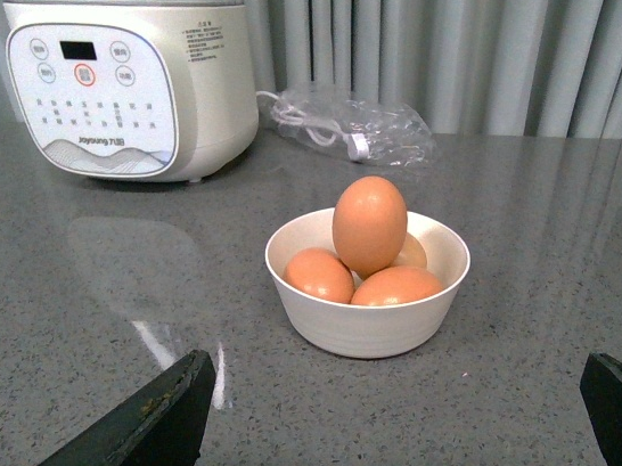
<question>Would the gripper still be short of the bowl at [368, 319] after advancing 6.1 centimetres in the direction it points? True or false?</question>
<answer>True.</answer>
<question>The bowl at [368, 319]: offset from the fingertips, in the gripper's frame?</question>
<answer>0.1 centimetres to the left, then 6.8 centimetres down, then 10.6 centimetres forward.</answer>
